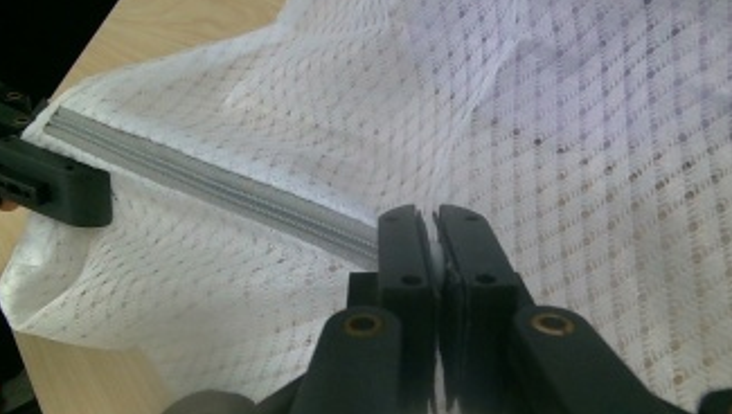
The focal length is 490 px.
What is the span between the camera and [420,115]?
0.181 metres

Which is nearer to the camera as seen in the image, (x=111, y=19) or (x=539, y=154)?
(x=539, y=154)

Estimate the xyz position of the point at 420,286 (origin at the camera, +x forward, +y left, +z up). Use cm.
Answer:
(7.5, -0.8, -1.2)

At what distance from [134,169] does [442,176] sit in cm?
9.9

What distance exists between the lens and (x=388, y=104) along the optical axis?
186 millimetres

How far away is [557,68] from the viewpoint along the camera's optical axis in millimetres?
153

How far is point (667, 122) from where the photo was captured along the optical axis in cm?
13.2

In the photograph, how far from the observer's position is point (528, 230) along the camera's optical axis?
14.7 cm

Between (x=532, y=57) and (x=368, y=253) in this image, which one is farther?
(x=532, y=57)

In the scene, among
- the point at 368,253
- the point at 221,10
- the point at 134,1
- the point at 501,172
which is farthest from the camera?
the point at 134,1

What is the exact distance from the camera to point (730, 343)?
114mm

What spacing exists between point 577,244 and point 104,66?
1.358ft

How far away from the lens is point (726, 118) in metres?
0.124

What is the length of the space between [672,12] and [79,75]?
1.506 ft

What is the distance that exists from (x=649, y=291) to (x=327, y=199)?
0.089m

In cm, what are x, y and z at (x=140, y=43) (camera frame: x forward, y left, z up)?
(39.5, 17.7, 12.9)

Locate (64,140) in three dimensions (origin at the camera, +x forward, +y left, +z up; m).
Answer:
(0.171, 0.103, 0.023)

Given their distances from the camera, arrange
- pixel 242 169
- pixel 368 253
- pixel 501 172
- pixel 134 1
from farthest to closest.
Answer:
pixel 134 1, pixel 501 172, pixel 242 169, pixel 368 253

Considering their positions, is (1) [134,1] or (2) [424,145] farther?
(1) [134,1]

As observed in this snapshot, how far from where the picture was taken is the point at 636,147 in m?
0.138

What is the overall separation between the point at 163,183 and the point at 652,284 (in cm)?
14.1

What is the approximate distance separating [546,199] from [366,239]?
6.4 cm

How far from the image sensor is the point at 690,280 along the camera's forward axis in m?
0.122
